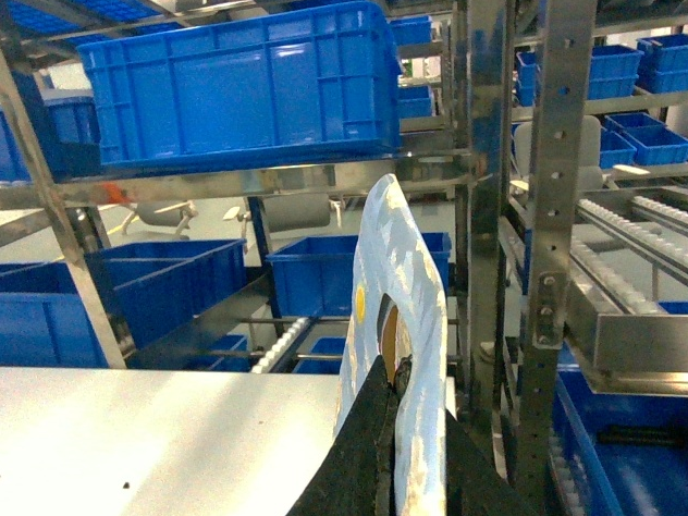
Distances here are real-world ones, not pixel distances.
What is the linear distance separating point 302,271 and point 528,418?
619 mm

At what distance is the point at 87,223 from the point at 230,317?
545 mm

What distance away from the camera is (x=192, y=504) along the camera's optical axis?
1.724 feet

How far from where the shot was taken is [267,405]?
0.672 metres

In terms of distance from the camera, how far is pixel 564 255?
601mm

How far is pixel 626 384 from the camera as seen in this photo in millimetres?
514

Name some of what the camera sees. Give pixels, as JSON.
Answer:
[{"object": "flower gift bag", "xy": [405, 357]}]

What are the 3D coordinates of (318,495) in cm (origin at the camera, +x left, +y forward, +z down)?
(0.4, 6.1, 3.4)

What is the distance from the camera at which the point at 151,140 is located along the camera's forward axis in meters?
0.610

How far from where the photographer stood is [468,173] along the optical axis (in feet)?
1.836

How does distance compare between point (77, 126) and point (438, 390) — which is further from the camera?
point (77, 126)

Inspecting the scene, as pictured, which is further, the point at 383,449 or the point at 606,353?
the point at 606,353

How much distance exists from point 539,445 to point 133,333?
2.776 feet

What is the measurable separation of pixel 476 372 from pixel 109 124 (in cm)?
65.9

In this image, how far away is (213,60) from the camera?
0.566m

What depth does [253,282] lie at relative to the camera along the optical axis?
134.7 cm

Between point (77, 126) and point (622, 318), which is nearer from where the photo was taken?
point (622, 318)

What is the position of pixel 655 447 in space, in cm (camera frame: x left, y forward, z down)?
(-72.1, 97.8, 44.0)
